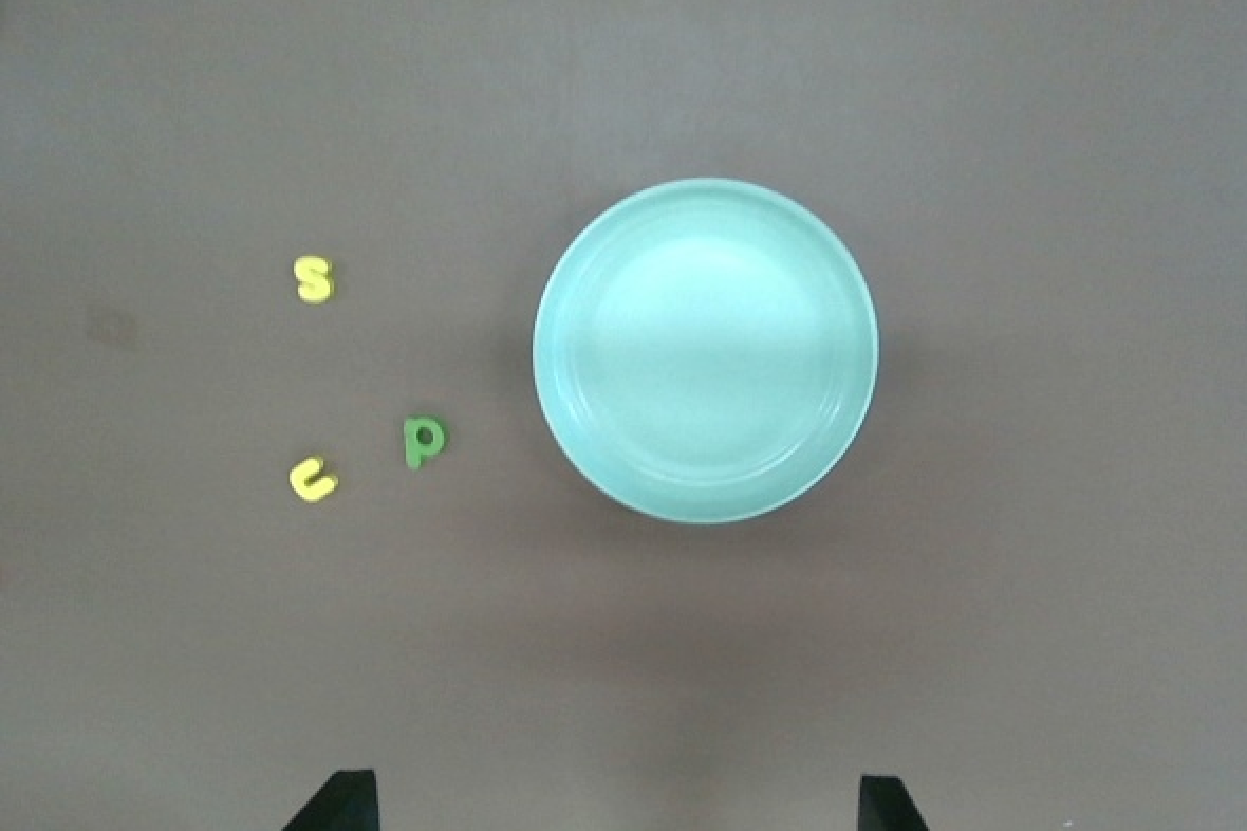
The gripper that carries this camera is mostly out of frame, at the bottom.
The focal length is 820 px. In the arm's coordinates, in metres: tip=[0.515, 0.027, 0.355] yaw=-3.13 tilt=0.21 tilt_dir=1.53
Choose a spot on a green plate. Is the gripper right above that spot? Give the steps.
Green plate: pixel (702, 352)
Spot straight below the gripper: (663, 411)
Error right in the image ≈ 0.024 m
Error up in the image ≈ 0.036 m
Image right, in the arm's axes = (cos(yaw), sin(yaw)) = (cos(-3.13), sin(-3.13)) = (-1.000, -0.012)
Image up, in the arm's axes = (-sin(yaw), cos(yaw)) = (0.012, -1.000)
Move = error right * image right + error up * image up = 0.024 * (-1.000, -0.012) + 0.036 * (0.012, -1.000) = (-0.024, -0.036) m
Target = tip + move = (0.515, 0.027) + (-0.024, -0.036) = (0.491, -0.009) m
Distance to move = sqrt((-0.024)^2 + (-0.036)^2) = 0.043 m
Lined up (within 0.02 m)? 0.043 >= 0.02, so no
